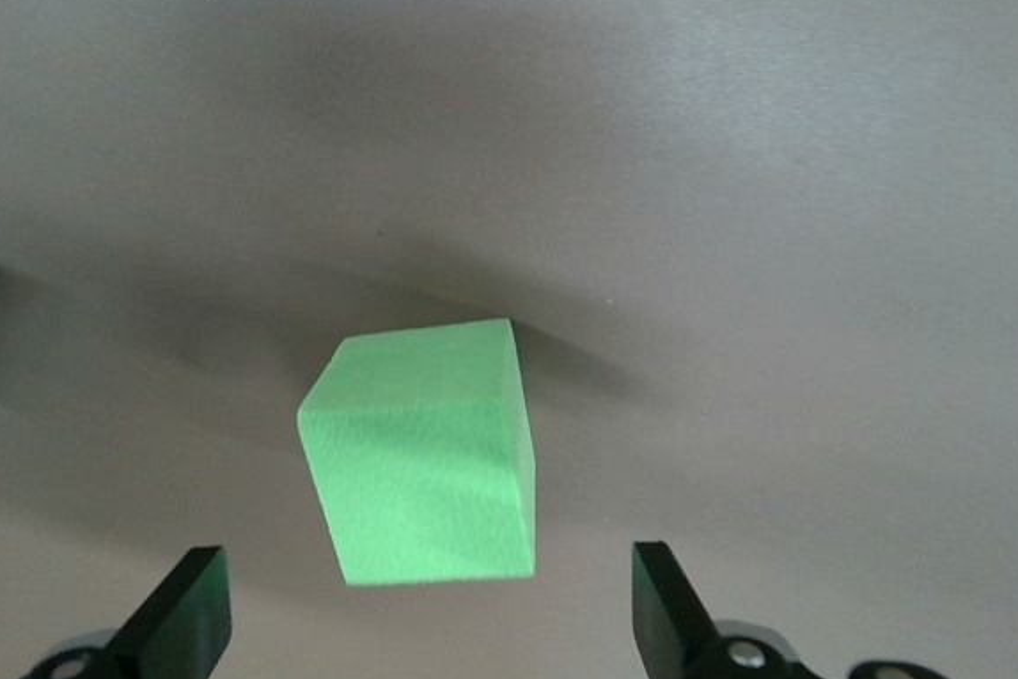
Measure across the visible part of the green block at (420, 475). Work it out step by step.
Actual size ≈ 8.0 cm
Endpoints: (403, 332), (433, 580)
Size in pixels = √((433 − 403)² + (580 − 332)²) = 250 px
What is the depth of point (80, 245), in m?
0.24
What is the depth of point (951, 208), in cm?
21.0
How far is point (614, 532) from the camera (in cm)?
26.1
